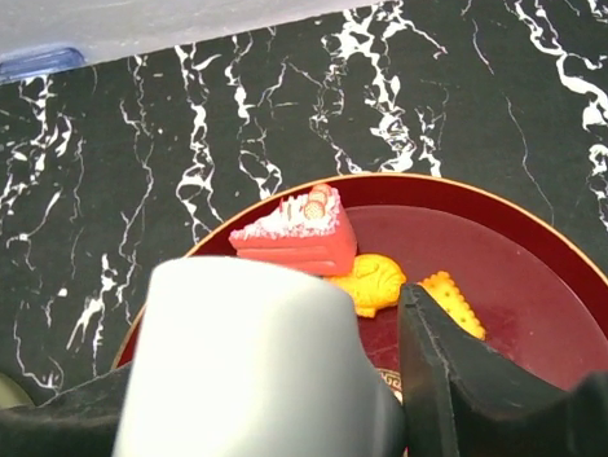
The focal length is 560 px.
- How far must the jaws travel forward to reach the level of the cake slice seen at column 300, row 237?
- approx. 4.6 in
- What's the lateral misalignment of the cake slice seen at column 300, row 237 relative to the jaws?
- left by 1.0 in
